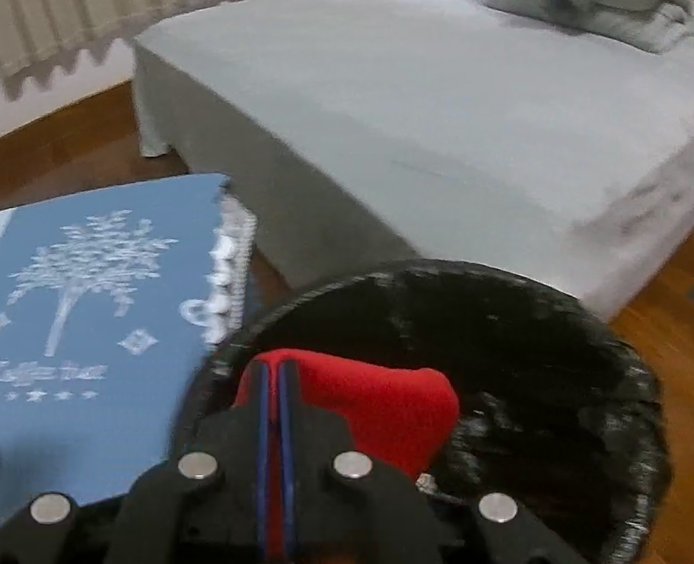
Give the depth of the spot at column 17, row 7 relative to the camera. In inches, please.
55.3 inches
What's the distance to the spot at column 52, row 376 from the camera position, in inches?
13.8 inches
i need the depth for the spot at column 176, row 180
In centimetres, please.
56.3 centimetres
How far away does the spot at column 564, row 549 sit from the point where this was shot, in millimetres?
62 millimetres
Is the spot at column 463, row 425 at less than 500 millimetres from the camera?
Yes
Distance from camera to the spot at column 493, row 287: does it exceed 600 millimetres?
No
